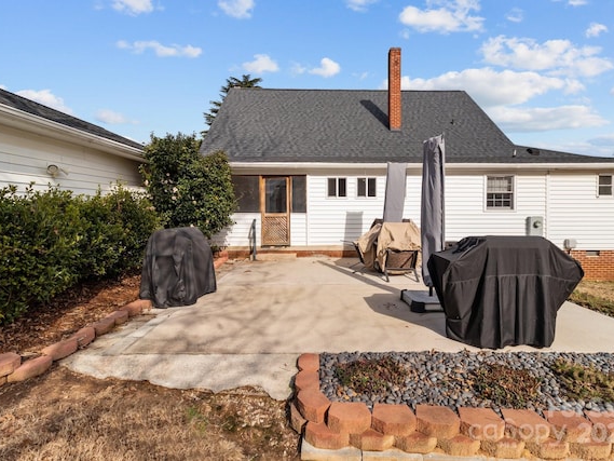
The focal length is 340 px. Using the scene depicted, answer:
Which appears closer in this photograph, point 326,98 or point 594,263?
point 594,263

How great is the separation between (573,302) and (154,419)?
579cm

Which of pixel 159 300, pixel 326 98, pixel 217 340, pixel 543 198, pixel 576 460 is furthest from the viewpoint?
pixel 326 98

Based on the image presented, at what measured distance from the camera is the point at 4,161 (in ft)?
16.2

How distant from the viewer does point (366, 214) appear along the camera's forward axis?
376 inches

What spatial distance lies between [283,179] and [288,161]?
2.24 feet

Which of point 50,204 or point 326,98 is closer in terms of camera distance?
point 50,204

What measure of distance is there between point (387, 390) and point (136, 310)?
3589 mm

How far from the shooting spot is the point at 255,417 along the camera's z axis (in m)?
2.41

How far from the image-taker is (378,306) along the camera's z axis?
16.0 ft

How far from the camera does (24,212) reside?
3.66 m

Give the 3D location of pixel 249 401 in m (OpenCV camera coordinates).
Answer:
(-0.43, 1.30, 2.58)

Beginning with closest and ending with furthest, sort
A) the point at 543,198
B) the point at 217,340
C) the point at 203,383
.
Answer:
the point at 203,383 < the point at 217,340 < the point at 543,198

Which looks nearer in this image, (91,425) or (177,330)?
(91,425)

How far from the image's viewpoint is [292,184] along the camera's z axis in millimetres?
9573

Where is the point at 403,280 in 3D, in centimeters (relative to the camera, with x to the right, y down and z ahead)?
(190, 98, 664)

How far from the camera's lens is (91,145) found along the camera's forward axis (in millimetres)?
6409

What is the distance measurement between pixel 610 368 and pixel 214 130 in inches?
441

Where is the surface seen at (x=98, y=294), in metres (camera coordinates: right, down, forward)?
(-3.16, 0.96, 5.21)

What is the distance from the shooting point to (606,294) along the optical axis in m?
7.17

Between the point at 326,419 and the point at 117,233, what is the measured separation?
4.55 meters

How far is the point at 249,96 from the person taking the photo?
525 inches

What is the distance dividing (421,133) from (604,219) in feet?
19.0
